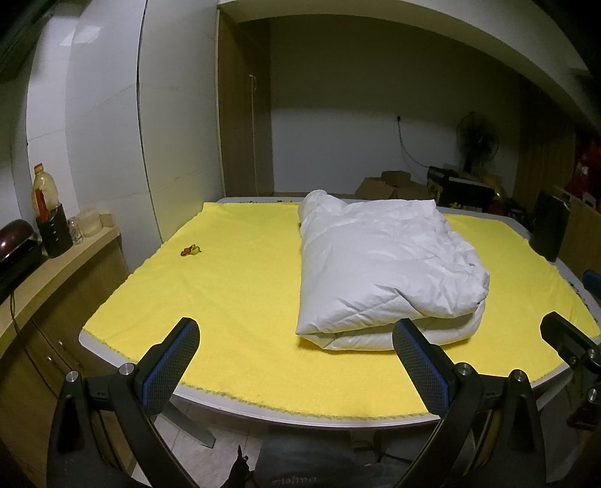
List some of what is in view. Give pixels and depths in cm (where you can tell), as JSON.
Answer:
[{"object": "bottle", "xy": [43, 192]}, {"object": "big white padded garment", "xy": [383, 270]}, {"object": "yellow cloth", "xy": [233, 293], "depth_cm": 44.8}]

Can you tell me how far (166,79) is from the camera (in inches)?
22.58

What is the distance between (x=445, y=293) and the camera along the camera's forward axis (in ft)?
0.846

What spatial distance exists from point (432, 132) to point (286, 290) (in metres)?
2.368

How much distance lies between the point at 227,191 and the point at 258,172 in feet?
2.214

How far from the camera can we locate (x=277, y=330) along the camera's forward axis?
36.5 cm

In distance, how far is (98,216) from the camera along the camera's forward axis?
68.5 centimetres

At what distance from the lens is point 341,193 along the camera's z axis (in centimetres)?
238.8

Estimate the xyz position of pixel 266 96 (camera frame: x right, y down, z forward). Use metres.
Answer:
(-0.290, -1.445, 1.803)

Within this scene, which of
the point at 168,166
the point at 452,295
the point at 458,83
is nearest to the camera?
the point at 452,295

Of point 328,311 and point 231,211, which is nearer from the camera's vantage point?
point 328,311

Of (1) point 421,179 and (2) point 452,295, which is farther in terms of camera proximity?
(1) point 421,179

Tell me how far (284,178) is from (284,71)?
116.0 centimetres

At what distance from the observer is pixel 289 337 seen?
35.1 cm

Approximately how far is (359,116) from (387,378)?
2298 millimetres

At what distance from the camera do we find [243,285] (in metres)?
0.469

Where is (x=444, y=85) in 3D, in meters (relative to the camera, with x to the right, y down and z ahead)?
(1.497, -1.706, 1.558)

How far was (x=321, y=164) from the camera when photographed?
89.16 inches
